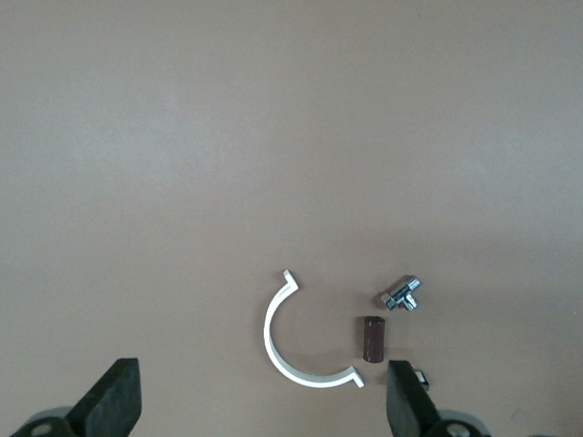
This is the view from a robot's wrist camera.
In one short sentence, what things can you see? I see a white C-shaped piece, a dark brown cylinder or block, a shiny metal fitting, a partly hidden metallic item and two dark gripper fingers on a plain surface.
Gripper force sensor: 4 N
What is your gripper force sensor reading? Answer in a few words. 4 N
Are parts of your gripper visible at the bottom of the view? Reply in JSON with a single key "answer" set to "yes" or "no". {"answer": "yes"}
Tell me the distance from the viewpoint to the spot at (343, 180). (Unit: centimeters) 60.3 cm
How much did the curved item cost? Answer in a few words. I can't tell from the photo.
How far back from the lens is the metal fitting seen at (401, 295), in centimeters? 59.8 cm
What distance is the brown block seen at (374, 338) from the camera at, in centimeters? 59.8 cm
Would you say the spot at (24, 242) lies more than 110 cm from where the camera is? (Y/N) N
